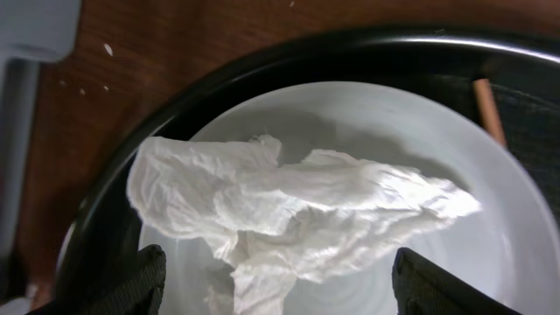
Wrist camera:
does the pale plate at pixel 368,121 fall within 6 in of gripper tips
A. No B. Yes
B.
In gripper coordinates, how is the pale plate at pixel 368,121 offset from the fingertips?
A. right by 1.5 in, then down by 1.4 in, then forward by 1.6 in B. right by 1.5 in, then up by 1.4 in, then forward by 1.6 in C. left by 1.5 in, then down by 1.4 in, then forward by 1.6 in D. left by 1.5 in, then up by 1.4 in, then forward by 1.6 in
B.
